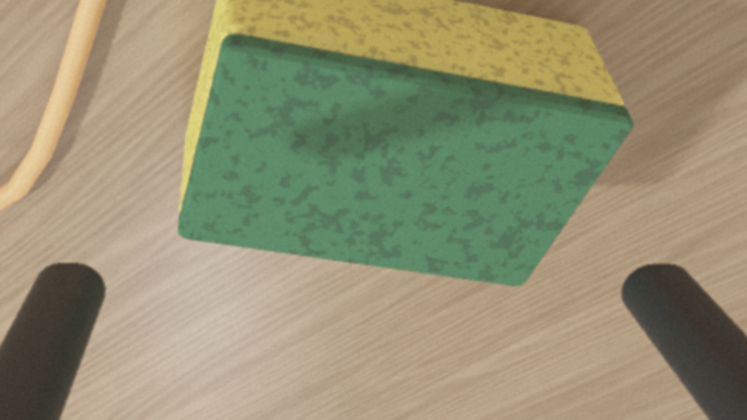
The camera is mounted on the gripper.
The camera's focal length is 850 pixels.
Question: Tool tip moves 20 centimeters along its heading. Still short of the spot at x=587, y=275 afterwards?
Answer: No.

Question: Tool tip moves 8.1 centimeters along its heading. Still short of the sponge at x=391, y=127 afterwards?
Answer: No.

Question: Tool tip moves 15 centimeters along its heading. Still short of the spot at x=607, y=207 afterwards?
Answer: No.

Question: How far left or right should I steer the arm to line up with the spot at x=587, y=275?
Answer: Right by 8.5 centimeters.

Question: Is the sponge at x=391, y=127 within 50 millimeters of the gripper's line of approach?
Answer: Yes.

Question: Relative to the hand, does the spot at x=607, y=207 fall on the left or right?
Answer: Right.

